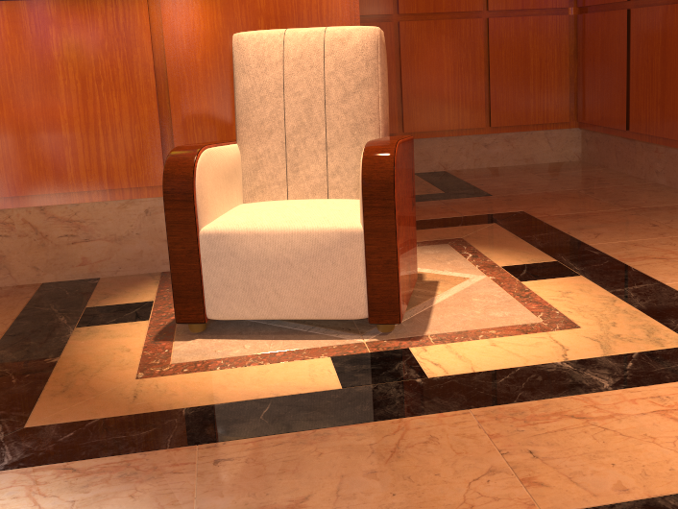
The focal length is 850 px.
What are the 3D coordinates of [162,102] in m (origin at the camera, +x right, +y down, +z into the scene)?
(-0.71, -0.62, 3.47)

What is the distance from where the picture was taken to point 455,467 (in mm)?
1833

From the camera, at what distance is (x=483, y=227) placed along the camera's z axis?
4.12 meters

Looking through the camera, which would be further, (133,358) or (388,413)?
(133,358)

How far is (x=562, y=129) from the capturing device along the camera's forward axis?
6.04 m

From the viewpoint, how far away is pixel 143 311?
310cm

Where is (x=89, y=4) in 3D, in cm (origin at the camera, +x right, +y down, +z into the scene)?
(-96, -97, 333)

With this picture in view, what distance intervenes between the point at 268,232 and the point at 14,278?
1431 mm

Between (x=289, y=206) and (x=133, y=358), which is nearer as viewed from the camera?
(x=133, y=358)

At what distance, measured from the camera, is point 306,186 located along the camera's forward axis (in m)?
3.00

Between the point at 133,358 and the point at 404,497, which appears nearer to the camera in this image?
the point at 404,497

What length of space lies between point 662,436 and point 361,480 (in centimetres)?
69

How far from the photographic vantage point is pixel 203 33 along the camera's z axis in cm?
341

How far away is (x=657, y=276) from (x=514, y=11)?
3185 millimetres

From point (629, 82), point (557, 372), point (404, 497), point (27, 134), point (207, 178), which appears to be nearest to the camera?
point (404, 497)

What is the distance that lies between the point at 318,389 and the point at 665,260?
173 cm

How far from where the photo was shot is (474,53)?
18.9 ft

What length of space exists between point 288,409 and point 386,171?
790 mm

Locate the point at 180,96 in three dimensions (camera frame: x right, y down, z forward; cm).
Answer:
(-64, -64, 345)

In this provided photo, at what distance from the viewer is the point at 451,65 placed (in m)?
5.77

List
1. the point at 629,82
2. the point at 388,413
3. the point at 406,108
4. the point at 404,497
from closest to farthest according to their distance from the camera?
the point at 404,497 → the point at 388,413 → the point at 629,82 → the point at 406,108

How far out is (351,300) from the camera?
266cm

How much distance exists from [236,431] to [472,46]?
4.28 meters
